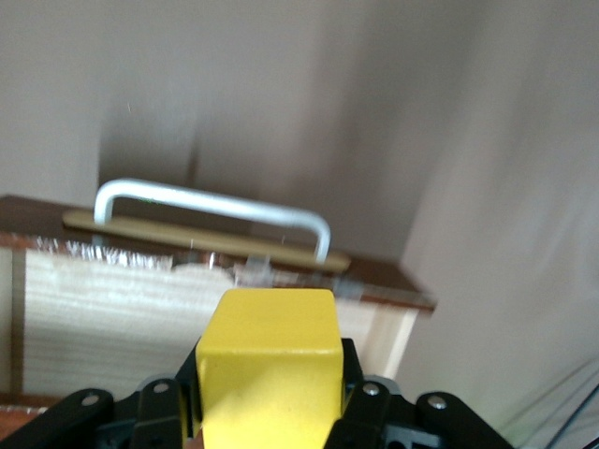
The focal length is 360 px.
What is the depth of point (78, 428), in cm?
9.7
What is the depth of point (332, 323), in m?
0.139
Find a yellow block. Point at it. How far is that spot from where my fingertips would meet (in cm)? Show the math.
Where the fingertips would meet: pixel (278, 357), depth ≈ 16.4 cm
Yellow block: pixel (269, 351), depth ≈ 12.3 cm
Forward = object depth - fingertip depth = 12.3 - 16.4 = -4.1 cm
Right of the fingertips ≈ 0.0 cm
Down from the fingertips ≈ -1.7 cm
Total distance = √(forward² + right² + down²) = √((-4.1)² + 0.0² + (-1.7)²) = 4.4 cm
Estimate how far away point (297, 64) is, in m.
0.369
